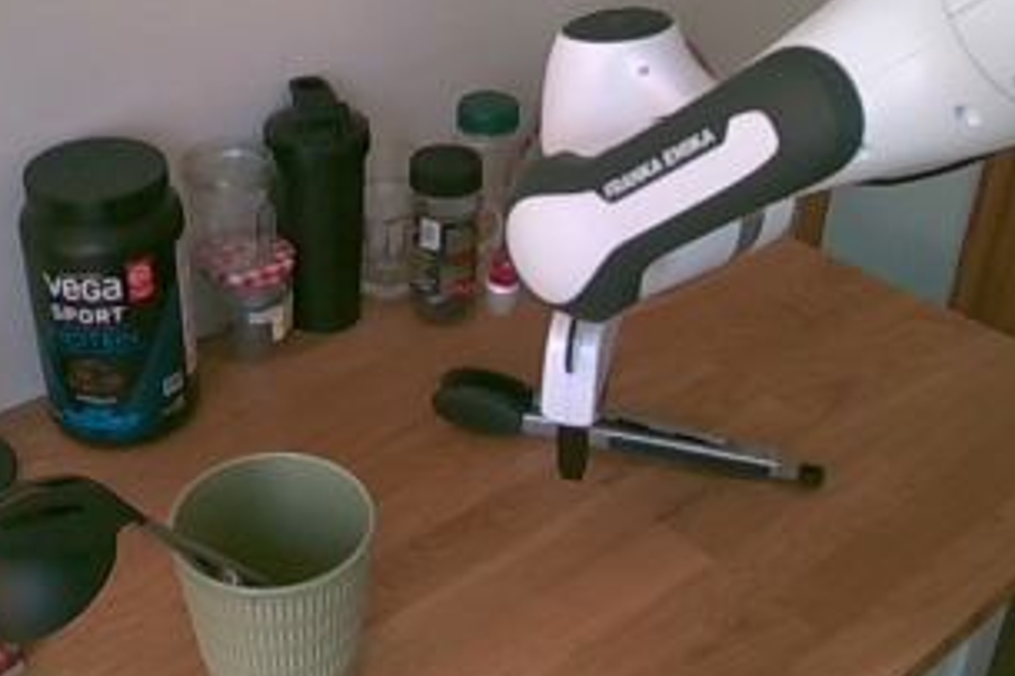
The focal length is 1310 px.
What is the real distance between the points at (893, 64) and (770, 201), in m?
0.086
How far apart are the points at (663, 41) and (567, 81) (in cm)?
6.2
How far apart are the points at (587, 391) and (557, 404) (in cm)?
2.4
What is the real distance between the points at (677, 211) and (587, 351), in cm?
20.8
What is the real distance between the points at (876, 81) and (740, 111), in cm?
6.1
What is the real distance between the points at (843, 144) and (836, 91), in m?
0.024
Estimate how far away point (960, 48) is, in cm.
53.7
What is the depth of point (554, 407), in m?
0.871
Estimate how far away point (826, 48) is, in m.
0.578
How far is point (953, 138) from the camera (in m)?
0.564
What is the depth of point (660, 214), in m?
0.662
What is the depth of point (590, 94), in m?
0.798
